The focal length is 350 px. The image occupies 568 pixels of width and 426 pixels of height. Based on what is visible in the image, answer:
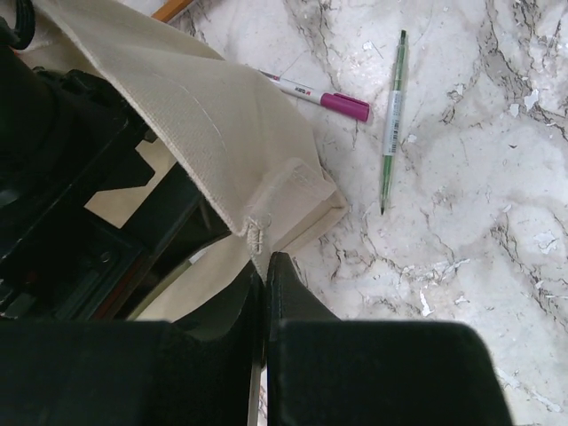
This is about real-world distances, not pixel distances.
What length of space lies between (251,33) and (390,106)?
0.503 feet

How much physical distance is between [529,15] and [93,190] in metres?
0.28

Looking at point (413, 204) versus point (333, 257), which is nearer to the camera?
point (413, 204)

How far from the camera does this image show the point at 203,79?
0.501 ft

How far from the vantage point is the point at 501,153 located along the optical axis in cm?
23.9

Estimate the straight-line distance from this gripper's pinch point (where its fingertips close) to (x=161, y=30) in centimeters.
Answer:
13.1

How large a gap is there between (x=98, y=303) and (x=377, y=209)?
0.706ft

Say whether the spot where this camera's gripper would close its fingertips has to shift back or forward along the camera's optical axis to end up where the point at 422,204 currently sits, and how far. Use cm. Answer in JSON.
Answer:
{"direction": "forward", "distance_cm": 11.5}

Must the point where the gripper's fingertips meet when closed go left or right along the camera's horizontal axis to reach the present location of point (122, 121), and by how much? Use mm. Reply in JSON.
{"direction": "left", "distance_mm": 55}

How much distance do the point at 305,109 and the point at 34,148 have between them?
0.22 meters

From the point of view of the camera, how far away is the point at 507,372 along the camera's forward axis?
247 millimetres

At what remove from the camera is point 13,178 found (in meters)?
0.11

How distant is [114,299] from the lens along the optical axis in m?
0.12

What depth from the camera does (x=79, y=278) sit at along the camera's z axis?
122 mm

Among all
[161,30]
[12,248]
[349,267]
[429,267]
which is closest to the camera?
[12,248]

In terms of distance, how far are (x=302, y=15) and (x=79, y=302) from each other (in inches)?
11.16

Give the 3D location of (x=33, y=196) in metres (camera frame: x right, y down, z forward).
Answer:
(-0.088, -0.007, 0.119)

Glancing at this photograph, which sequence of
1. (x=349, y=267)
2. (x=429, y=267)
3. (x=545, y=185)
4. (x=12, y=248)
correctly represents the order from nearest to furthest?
(x=12, y=248), (x=545, y=185), (x=429, y=267), (x=349, y=267)

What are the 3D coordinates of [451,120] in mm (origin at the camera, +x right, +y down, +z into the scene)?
(119, -71, 251)

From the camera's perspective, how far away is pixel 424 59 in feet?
0.84

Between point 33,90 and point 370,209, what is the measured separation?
230 mm

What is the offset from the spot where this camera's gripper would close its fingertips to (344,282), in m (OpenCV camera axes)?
(0.056, 0.037, 0.148)

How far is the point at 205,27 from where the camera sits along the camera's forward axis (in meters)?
0.34

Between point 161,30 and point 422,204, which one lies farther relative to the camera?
point 422,204

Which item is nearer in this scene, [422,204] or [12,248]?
[12,248]

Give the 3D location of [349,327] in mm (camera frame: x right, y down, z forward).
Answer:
(6, 11, 34)

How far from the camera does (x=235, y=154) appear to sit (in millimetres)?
150
